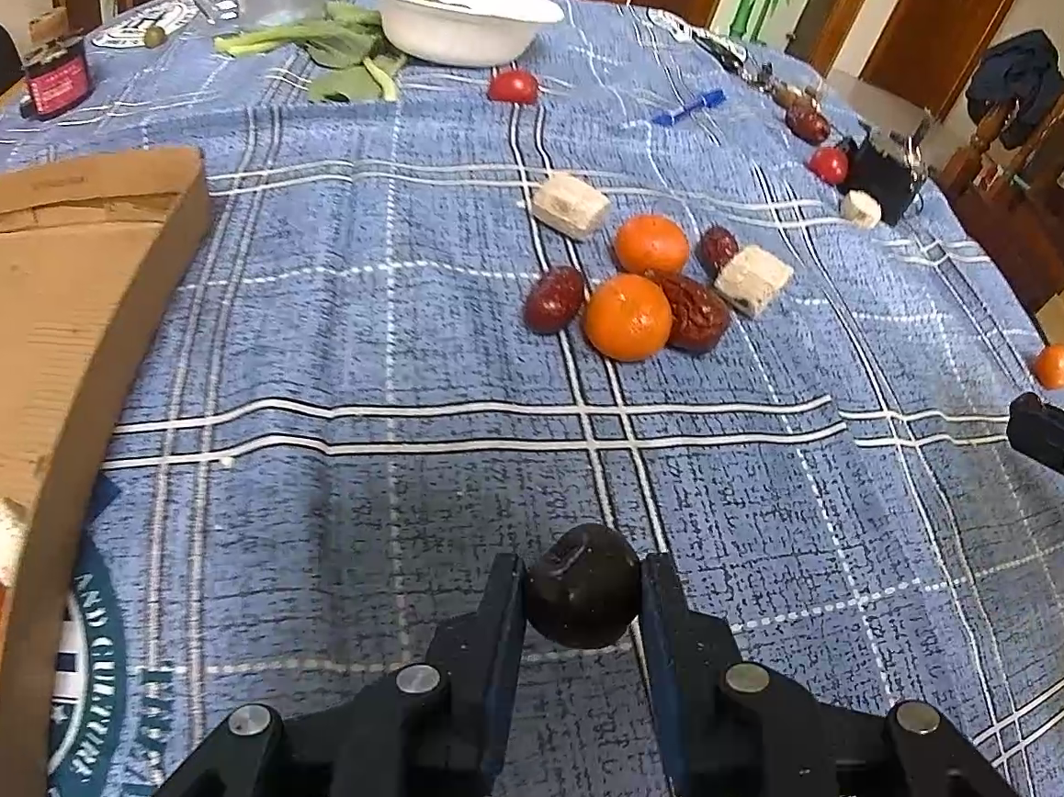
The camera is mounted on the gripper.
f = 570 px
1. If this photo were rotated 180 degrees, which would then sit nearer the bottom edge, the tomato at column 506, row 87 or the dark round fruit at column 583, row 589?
the tomato
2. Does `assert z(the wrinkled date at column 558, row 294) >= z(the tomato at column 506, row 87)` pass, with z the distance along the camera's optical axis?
no
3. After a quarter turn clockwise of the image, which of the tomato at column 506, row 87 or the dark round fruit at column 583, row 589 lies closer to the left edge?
the dark round fruit
